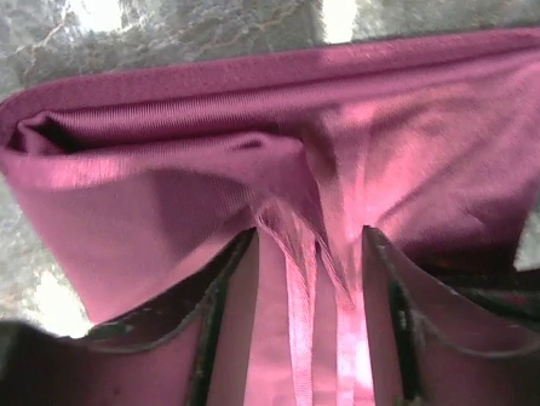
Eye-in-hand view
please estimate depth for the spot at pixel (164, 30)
11.9 cm
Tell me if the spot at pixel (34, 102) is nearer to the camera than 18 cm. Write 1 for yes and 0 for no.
1
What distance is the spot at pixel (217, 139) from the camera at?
13.4 cm
